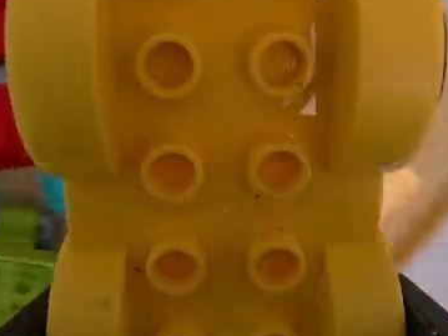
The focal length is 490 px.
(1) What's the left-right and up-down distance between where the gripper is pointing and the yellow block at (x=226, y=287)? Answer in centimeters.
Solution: 0.0 cm left and 1.6 cm up
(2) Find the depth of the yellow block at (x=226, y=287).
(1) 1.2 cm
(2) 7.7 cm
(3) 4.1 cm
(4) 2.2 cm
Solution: 2
